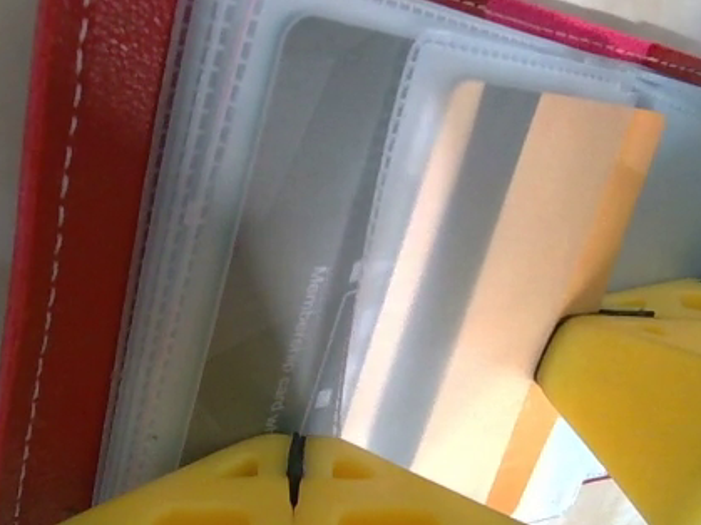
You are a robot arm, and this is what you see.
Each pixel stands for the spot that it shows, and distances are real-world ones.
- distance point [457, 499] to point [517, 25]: 2.5in.
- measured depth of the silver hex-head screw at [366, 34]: Not found.
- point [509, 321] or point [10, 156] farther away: Point [509, 321].
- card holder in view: Yes.
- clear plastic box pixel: Not in view.
